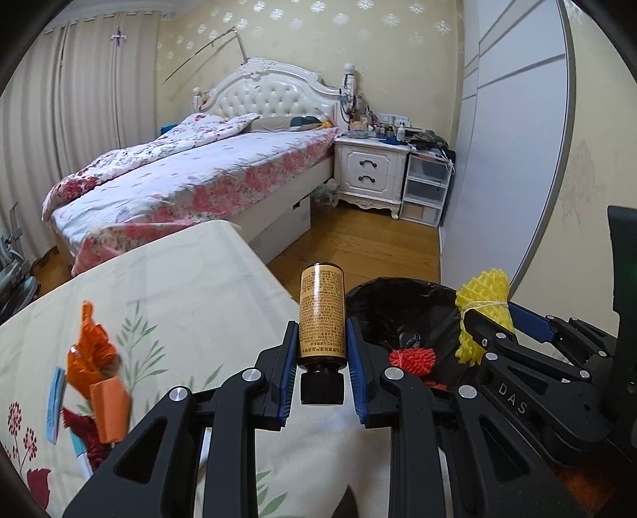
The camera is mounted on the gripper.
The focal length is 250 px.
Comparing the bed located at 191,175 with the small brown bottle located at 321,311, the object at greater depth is the bed.
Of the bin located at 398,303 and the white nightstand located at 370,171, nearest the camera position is the bin.
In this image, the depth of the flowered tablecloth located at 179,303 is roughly 236 millimeters.
